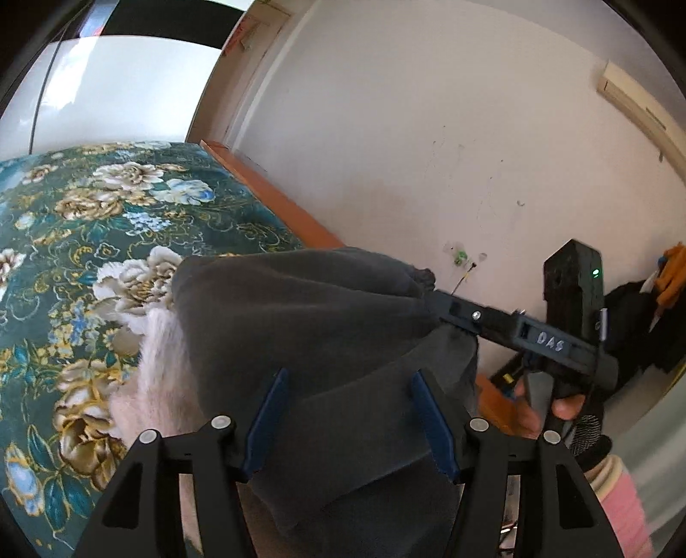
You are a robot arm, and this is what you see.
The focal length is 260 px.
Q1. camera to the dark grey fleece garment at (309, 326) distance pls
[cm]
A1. Around 12.8 cm.

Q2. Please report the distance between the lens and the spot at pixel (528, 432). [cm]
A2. Around 15.4 cm.

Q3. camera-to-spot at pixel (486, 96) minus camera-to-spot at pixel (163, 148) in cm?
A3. I'd say 31.2 cm.

